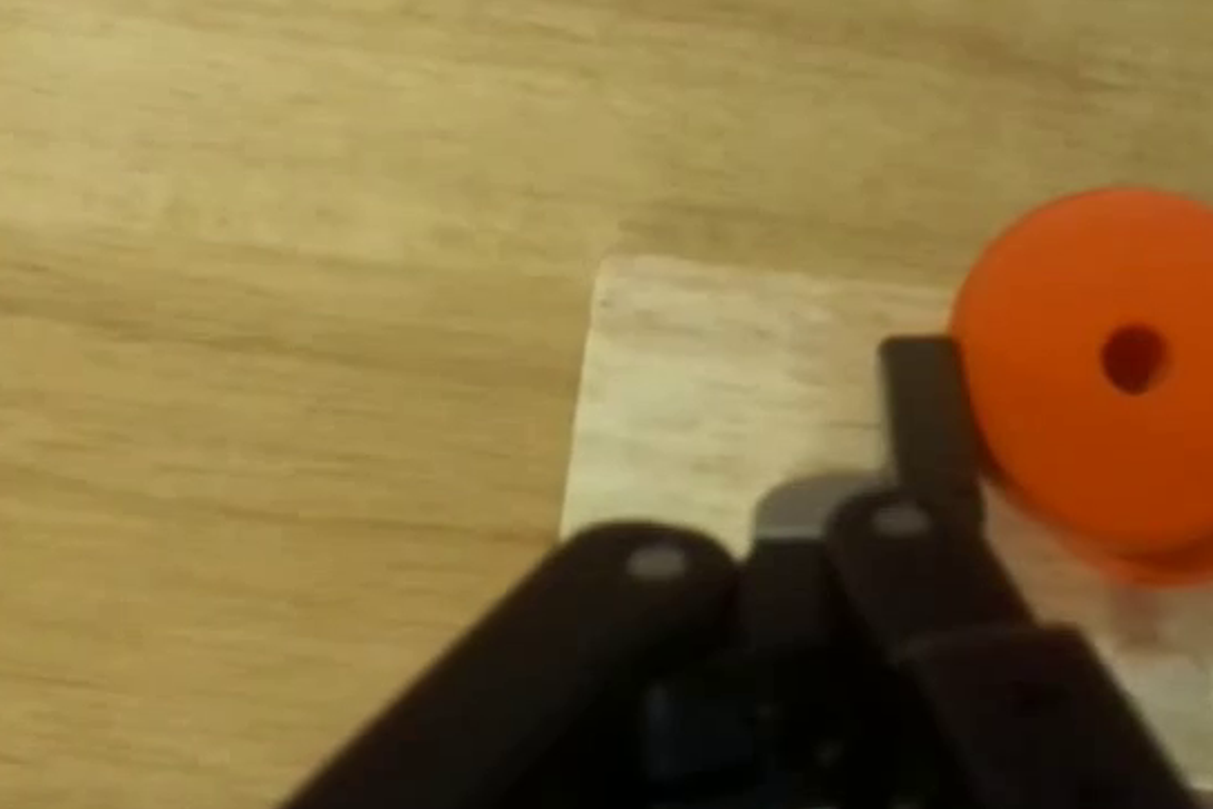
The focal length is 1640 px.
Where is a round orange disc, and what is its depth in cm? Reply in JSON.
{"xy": [1129, 313], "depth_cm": 16.2}
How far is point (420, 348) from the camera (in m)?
0.20
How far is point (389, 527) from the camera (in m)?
0.20
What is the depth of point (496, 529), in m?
0.20
